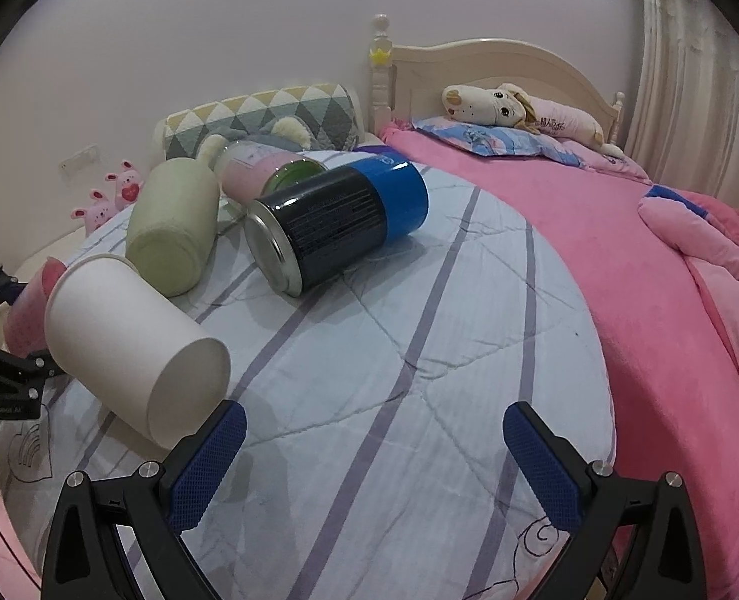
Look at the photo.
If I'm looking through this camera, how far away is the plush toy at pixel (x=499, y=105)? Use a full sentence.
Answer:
The range from the camera to the plush toy at pixel (x=499, y=105) is 946 mm.
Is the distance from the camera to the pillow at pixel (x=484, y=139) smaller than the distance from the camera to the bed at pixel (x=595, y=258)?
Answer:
No
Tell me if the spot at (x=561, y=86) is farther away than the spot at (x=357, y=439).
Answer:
Yes
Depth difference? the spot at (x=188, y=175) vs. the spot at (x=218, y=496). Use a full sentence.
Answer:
The extra depth of the spot at (x=188, y=175) over the spot at (x=218, y=496) is 102 mm.
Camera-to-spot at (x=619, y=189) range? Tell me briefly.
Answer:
The spot at (x=619, y=189) is at a depth of 872 mm.
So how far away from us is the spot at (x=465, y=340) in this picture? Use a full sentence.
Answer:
The distance between the camera and the spot at (x=465, y=340) comes out to 156 mm.
